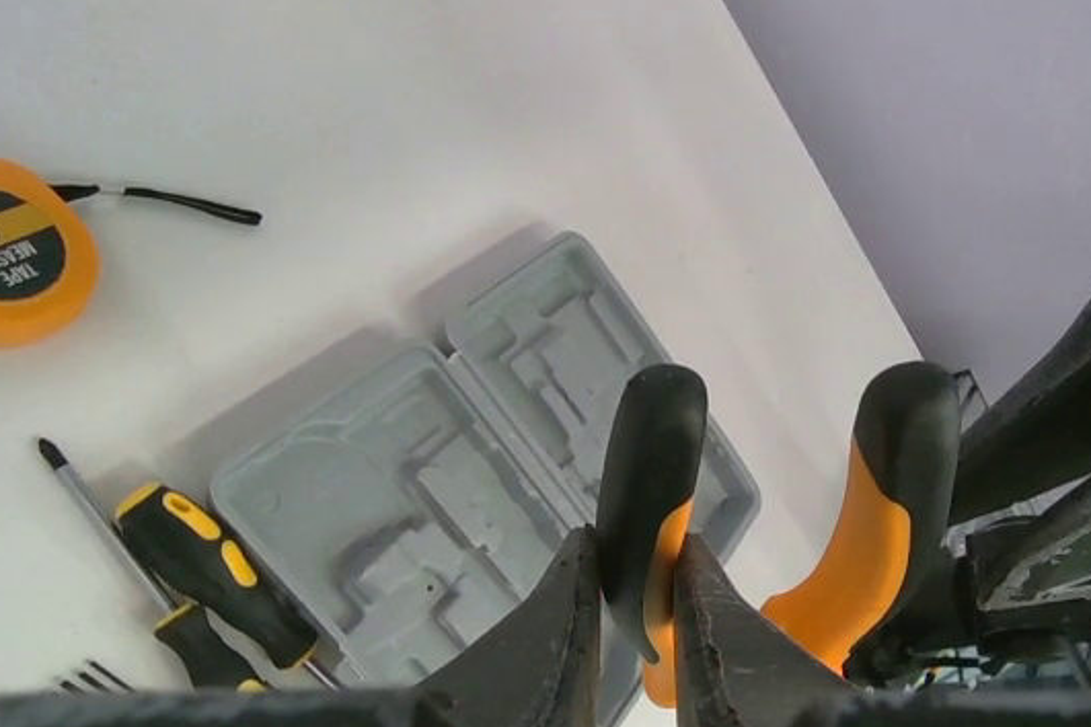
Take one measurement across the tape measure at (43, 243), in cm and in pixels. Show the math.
Actual size ≈ 5.5 cm
Edges: (43, 181), (43, 337)
Size in the image = 337 − 181 = 156 px
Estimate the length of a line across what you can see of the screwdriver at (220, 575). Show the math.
Actual size ≈ 8.3 cm
Edges: (126, 500), (312, 649)
Size in the image = √((312 − 126)² + (649 − 500)²) = 238 px
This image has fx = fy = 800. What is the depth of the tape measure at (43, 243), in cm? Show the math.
Distance from the camera = focal length × actual size ÷ size in the image = 800 × 5.5 ÷ 156 = 28.2 cm
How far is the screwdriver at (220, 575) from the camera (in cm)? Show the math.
Distance from the camera = focal length × actual size ÷ size in the image = 800 × 8.3 ÷ 238 = 27.9 cm
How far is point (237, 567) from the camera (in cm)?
28.5
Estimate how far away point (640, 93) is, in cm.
55.8
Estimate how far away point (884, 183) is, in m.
0.73
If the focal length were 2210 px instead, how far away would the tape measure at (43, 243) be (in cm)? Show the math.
Distance from the camera = focal length × actual size ÷ size in the image = 2210 × 5.5 ÷ 156 = 77.9 cm
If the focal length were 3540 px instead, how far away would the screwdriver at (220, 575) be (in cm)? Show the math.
Distance from the camera = focal length × actual size ÷ size in the image = 3540 × 8.3 ÷ 238 = 123.5 cm
